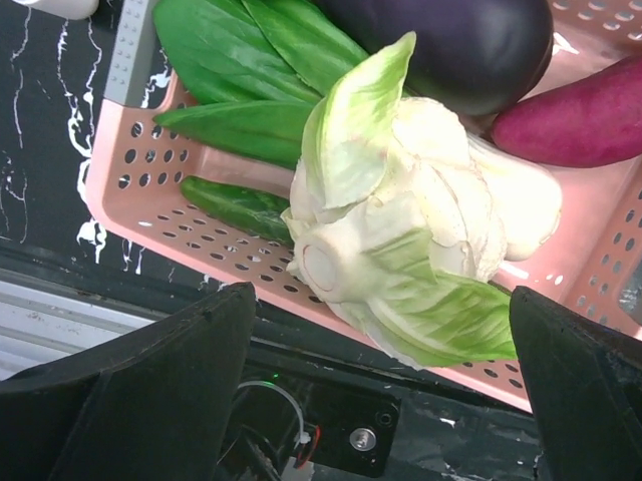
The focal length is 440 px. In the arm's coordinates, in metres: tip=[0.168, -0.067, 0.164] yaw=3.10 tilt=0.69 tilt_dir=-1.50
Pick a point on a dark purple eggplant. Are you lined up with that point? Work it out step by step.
Dark purple eggplant: pixel (484, 45)
Going straight down, the gripper lands at: (384, 282)
Error right in the image ≈ 0.040 m
Error up in the image ≈ 0.098 m
Image right, in the arm's axes = (cos(yaw), sin(yaw)) = (cos(3.10), sin(3.10)) = (-0.999, 0.042)
Image up, in the arm's axes = (-sin(yaw), cos(yaw)) = (-0.042, -0.999)
Move = error right · image right + error up · image up = 0.040 · (-0.999, 0.042) + 0.098 · (-0.042, -0.999) = (-0.044, -0.096) m
Goal = tip + move = (0.168, -0.067) + (-0.044, -0.096) = (0.124, -0.163) m
Distance to move = √((-0.044)² + (-0.096)²) = 0.106 m
Lined up (within 0.02 m)? 0.106 ≥ 0.02, so no
